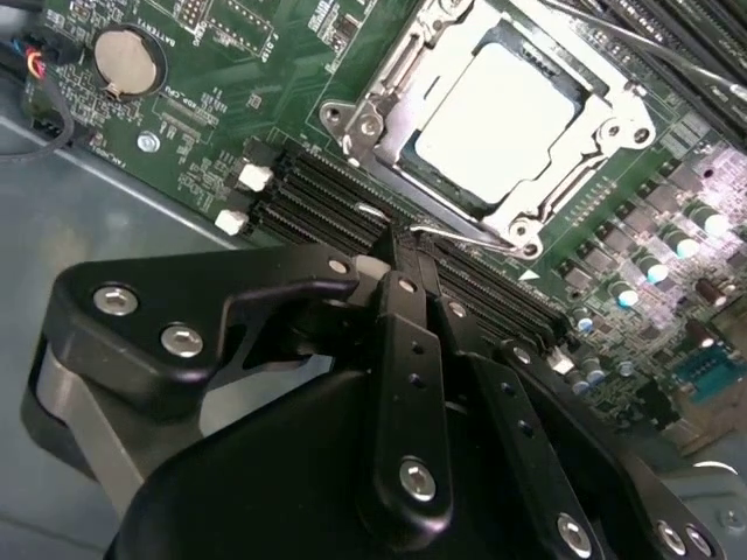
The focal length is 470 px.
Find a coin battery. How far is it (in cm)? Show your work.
Location: (126, 60)
Edge pixels: (97, 74), (158, 46)
Span in the image = √((158 - 97)² + (74 - 46)²) = 67 px
Physical span ≈ 2.3 cm
Distance = focal length · physical span / span in the image = 470 · 2.3 / 67 = 16.1 cm
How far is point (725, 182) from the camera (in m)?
0.170
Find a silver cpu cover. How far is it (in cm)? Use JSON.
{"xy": [391, 104], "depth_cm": 15.5}
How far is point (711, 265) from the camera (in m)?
0.189
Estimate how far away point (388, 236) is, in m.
0.149
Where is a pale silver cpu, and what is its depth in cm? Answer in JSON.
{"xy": [497, 116], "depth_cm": 15.3}
